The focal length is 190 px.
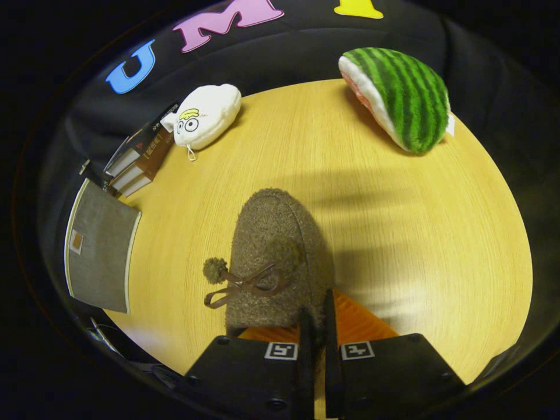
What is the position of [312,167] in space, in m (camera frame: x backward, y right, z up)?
(-0.236, 0.039, 0.063)

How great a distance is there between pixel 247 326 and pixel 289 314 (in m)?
0.029

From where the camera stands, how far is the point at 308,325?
0.087 m

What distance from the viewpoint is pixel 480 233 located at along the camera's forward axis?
0.371 feet

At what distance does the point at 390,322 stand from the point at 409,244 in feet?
0.287

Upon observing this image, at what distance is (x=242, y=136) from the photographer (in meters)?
0.342

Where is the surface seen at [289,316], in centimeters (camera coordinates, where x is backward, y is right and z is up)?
(-9.8, 0.2, -7.3)

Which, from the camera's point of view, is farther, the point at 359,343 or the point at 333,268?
the point at 333,268

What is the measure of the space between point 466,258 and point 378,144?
194 mm

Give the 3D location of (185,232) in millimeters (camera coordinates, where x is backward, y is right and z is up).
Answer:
(-270, -149, -37)

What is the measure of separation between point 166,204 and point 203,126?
0.600 ft

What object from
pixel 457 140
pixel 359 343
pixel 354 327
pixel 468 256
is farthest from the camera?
pixel 457 140

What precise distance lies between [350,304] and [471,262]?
136 mm

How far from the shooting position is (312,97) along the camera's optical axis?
344 millimetres

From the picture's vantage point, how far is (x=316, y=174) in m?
0.227

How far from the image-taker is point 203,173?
0.326 metres

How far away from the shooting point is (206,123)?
321 mm

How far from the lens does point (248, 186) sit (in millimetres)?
261

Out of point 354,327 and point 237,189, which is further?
point 237,189

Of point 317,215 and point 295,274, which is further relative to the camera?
point 317,215

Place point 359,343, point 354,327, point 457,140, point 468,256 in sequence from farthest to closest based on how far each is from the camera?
point 457,140
point 468,256
point 354,327
point 359,343

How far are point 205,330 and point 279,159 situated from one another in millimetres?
282

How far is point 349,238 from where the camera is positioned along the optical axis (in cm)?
17.3
